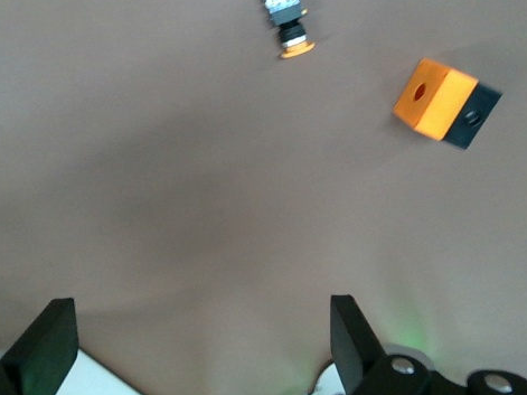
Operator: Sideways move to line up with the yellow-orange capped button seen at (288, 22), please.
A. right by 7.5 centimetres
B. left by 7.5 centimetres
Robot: A
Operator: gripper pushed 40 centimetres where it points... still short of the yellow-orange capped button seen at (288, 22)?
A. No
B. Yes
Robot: A
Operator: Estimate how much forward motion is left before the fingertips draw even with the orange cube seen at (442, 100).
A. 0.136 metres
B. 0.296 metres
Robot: B
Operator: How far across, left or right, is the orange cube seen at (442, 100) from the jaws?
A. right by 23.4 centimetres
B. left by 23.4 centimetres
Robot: A
